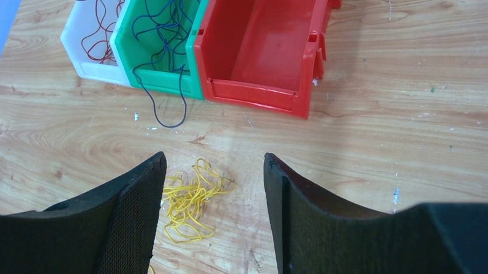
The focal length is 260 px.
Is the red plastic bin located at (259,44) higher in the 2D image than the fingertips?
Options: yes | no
yes
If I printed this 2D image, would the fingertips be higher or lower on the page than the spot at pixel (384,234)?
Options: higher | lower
higher
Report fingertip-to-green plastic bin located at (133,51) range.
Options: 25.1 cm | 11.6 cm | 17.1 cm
25.1 cm
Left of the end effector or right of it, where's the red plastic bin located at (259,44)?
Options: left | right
right
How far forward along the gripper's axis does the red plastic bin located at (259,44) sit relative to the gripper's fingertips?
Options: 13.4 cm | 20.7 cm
20.7 cm
